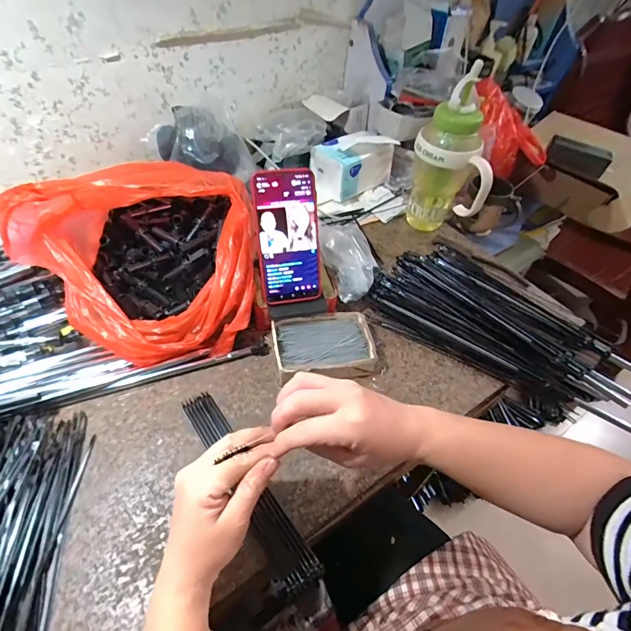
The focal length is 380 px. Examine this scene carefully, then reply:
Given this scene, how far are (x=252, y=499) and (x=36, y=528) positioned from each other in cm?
23.8

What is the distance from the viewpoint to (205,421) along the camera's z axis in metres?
0.455

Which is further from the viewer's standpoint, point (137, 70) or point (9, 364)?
point (137, 70)

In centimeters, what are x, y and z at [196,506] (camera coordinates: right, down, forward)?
(-8.7, 13.9, 27.8)

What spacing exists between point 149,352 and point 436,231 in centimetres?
55.6

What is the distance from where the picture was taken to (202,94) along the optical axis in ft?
2.238

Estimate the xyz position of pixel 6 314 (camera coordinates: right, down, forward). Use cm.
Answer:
(-40.0, -0.2, 49.2)

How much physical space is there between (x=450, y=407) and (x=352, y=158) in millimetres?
455

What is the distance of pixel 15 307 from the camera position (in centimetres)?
50.8

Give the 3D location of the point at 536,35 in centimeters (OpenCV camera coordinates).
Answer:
(59.3, -75.2, 102.4)

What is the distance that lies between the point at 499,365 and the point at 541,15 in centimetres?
104.9

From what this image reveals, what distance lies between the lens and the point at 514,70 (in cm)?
105.4

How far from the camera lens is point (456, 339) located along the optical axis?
546 millimetres

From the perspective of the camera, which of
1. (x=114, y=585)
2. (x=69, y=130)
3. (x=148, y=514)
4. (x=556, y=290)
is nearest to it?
(x=114, y=585)

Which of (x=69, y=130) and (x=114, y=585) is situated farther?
(x=69, y=130)

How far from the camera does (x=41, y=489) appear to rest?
1.253ft

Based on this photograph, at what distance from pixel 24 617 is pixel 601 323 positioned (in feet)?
5.350

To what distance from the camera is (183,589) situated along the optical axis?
0.270 meters

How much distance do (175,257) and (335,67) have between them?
0.582 meters

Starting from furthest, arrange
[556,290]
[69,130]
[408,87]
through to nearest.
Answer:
[556,290] → [408,87] → [69,130]

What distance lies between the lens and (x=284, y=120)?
0.775 m

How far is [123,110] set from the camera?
24.90 inches

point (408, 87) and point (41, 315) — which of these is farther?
point (408, 87)
